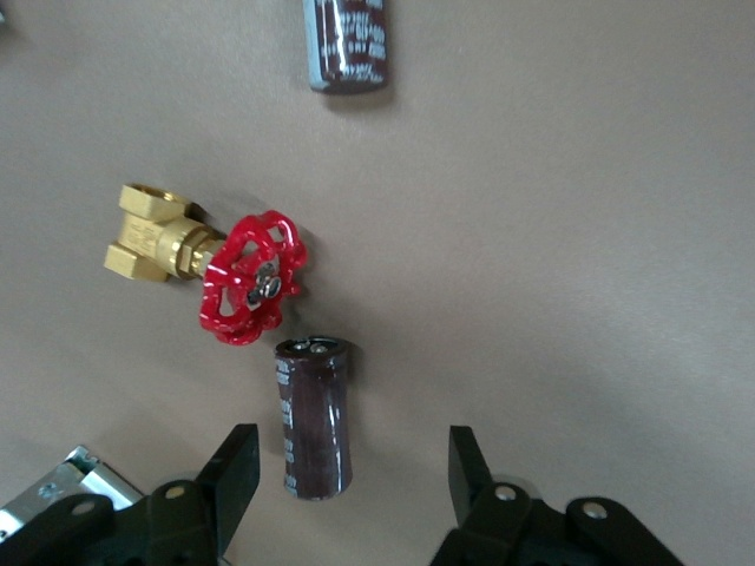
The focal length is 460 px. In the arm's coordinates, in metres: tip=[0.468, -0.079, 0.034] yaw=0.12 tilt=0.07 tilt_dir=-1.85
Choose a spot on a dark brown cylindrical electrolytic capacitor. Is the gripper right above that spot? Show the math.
Dark brown cylindrical electrolytic capacitor: pixel (315, 415)
Going straight down, the gripper lands at: (360, 411)
Offset right in the image ≈ -0.016 m
Offset up in the image ≈ 0.011 m
Image right, in the arm's axes = (cos(yaw), sin(yaw)) = (cos(0.12), sin(0.12)) = (0.993, 0.120)
Image up, in the arm's axes = (-sin(yaw), cos(yaw)) = (-0.120, 0.993)
Move = offset right × image right + offset up × image up = -0.016 × (0.993, 0.120) + 0.011 × (-0.120, 0.993) = (-0.017, 0.009) m
Goal = tip + move = (0.468, -0.079) + (-0.017, 0.009) = (0.451, -0.070) m
Distance to move = √((-0.017)² + 0.009²) = 0.019 m
Lined up (within 0.02 m)? 0.019 < 0.02, so yes
